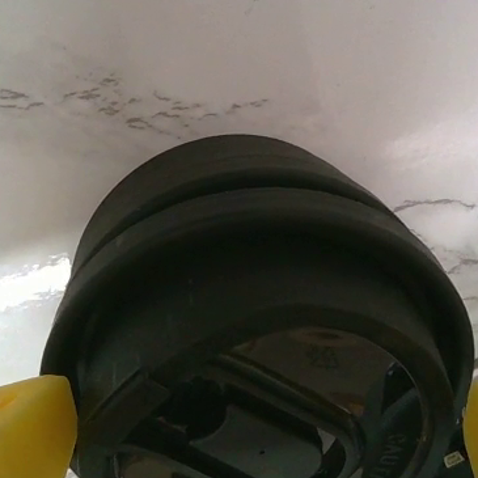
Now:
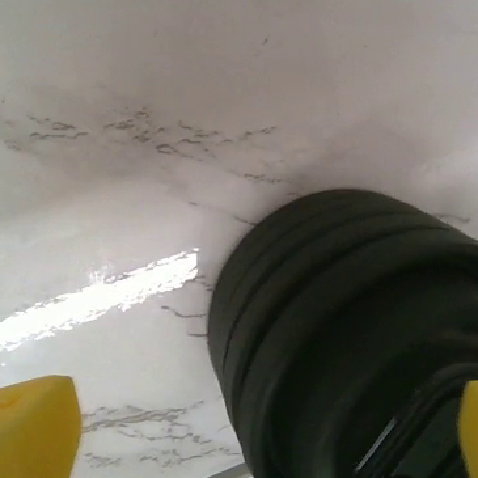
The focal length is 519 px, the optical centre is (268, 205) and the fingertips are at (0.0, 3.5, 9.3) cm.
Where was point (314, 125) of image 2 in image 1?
[311, 97]
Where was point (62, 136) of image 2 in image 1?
[11, 107]
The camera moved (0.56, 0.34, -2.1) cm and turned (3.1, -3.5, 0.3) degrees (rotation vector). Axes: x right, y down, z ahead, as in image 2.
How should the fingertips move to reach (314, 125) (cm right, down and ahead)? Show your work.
In image 1: (311, 97)
Lens distortion: small
Corrected for the turn = (311, 97) rotated by (-3.1, 3.5, -0.3) degrees = (342, 125)
Parallax in x = 342 − 314 = 28 px
Pixels from centre = 342 − 268 = 74 px
Depth = (focal length × move right − pixels from centre × move ahead) / parallax = (519 × 0.56 − 74 × (-2.1)) / 28 = (290.64 − (-155.4)) / 28 = 446.04 / 28 = 15.9 cm
Right of the camera = (x − centre x) × depth / focal length = (314 − 268) × 15.9 / 519 = 1.4 cm
Down from the camera = (y − centre y) × depth / focal length = (125 − 205) × 15.9 / 519 = -2.5 cm
From the fingertips = (right, down, depth) − fingertips = (1.4, -2.5, 15.9) − (0.0, 3.5, 9.3) = (1.4, -6.0, 6.6) cm
Would the fingertips close on that exact spot? no
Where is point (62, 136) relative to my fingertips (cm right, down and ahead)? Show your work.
In image 1: (11, 107)
Lens distortion: small
Corrected for the turn = (11, 107) rotated by (-3.1, 3.5, -0.3) degrees = (51, 139)
Parallax in x = 51 − 62 = -11 px
Pixels from centre = 51 − 268 = -217 px
Depth = (focal length × move right − pixels from centre × move ahead) / parallax = (519 × 0.56 − (-217) × (-2.1)) / (-11) = (290.64 − 455.7) / (-11) = -165.06 / (-11) = 15.0 cm
Right of the camera = (x − centre x) × depth / focal length = (62 − 268) × 15.0 / 519 = -6.0 cm
Down from the camera = (y − centre y) × depth / focal length = (136 − 205) × 15.0 / 519 = -2.0 cm
From the fingertips = (right, down, depth) − fingertips = (-6.0, -2.0, 15.0) − (0.0, 3.5, 9.3) = (-6.0, -5.5, 5.7) cm
Would the fingertips close on that exact spot? no
